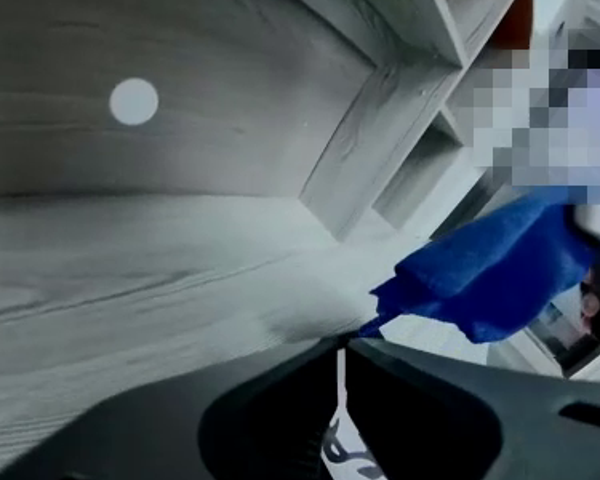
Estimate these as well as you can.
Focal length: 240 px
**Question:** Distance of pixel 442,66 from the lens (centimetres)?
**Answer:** 24.9 cm

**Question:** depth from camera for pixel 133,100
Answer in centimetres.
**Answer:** 20.7 cm

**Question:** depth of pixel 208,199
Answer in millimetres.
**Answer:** 341 mm

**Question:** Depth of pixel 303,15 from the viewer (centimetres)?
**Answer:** 22.0 cm

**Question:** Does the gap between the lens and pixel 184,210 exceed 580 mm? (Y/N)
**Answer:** N

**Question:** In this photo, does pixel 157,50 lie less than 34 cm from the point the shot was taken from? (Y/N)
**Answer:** Y

